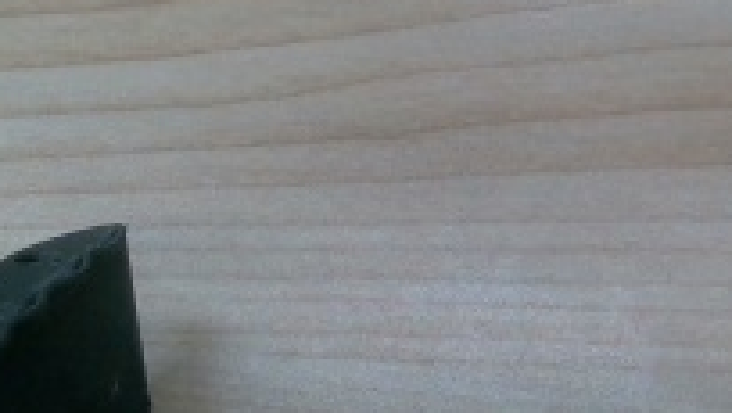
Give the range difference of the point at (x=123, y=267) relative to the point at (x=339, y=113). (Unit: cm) around -3.3 cm
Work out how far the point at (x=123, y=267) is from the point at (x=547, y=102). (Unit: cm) around 6.3 cm
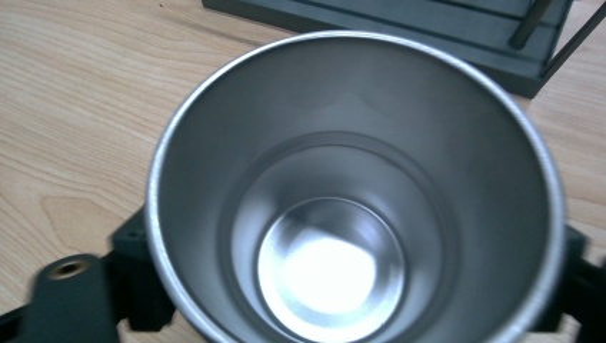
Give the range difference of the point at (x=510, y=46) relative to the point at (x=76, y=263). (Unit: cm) around 10.8 cm
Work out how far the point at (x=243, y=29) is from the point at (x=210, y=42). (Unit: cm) around 2.5 cm
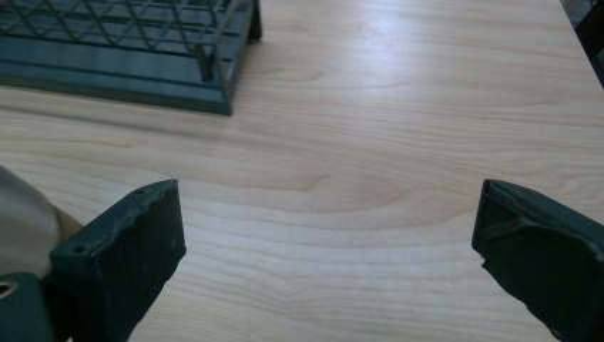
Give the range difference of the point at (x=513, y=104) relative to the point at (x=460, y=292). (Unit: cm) around 7.1 cm
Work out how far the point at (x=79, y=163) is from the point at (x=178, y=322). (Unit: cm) around 13.0 cm
